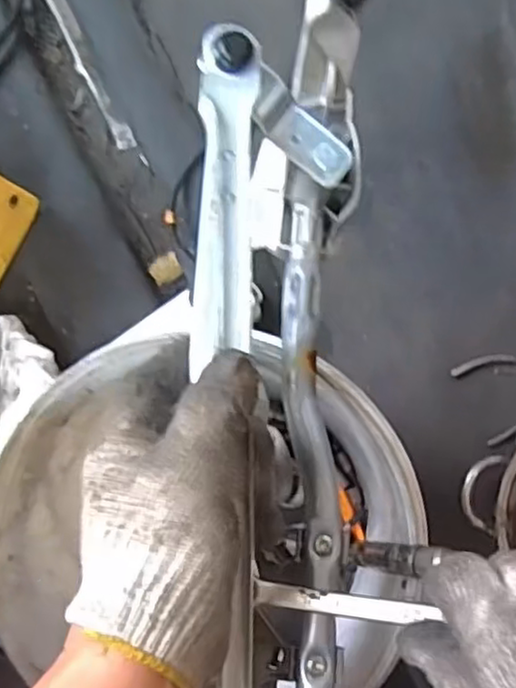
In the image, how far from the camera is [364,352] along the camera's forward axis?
0.671 meters

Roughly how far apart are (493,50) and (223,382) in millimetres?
533

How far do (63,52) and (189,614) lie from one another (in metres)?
0.610

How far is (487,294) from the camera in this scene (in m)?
0.658

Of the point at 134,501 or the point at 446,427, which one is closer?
the point at 134,501

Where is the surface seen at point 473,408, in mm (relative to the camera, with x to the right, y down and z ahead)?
(203, 64, 643)

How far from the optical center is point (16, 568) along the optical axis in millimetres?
425

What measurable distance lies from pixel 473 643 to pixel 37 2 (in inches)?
27.16

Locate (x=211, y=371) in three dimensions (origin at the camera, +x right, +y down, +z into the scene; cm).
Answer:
(-1.9, 1.4, 28.9)

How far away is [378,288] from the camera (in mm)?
686

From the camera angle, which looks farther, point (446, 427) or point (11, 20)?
point (11, 20)

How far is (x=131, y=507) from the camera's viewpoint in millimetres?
260

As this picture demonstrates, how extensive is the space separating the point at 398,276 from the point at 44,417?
386 mm

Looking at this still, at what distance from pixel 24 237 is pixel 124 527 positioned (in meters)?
0.487

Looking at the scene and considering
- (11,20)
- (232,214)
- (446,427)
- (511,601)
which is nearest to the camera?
(511,601)

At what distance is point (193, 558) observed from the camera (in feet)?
0.819

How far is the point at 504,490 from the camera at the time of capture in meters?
0.552

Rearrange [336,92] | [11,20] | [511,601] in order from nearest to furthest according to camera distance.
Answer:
[511,601]
[336,92]
[11,20]

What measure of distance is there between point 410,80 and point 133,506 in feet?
1.835

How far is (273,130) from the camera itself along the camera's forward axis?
1.188 feet

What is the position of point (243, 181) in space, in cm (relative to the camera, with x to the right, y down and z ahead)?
(-0.6, -6.9, 33.6)

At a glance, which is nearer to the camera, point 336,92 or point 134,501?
point 134,501

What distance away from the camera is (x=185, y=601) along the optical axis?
0.811ft
